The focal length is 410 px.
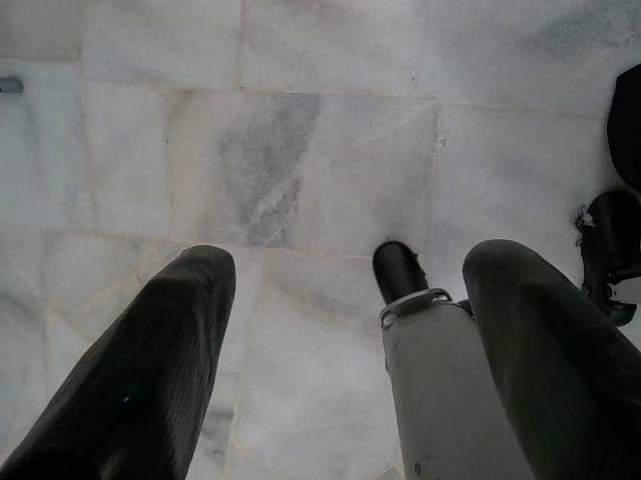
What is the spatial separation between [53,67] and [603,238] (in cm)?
89.0

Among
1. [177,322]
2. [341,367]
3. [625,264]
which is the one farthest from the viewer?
[341,367]

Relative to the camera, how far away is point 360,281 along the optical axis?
63.4cm

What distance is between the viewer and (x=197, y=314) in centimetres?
7.1

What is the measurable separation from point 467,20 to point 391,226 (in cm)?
31.7

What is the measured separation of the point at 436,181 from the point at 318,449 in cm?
48.0

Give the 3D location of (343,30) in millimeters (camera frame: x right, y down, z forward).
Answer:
(29, -314, 599)

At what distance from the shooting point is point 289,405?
677 mm

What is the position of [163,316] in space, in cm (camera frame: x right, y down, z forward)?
(-2.6, 1.2, 6.6)

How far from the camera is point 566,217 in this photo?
22.98 inches

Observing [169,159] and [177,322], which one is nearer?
[177,322]

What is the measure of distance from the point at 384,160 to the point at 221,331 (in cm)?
56.1

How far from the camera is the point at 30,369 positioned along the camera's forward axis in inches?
29.69

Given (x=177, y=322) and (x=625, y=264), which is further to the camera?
(x=625, y=264)

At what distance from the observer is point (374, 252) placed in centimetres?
62.5

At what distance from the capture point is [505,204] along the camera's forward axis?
0.591 metres

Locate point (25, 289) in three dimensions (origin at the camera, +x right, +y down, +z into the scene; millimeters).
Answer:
(-541, 88, 731)

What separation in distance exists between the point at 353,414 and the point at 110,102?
2.130 ft

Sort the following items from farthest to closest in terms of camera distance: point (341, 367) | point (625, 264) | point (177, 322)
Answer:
point (341, 367) → point (625, 264) → point (177, 322)

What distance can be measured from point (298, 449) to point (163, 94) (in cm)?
62.9

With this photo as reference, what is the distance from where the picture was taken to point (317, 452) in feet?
2.234

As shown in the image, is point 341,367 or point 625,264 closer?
point 625,264

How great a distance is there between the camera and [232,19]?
61.5 cm
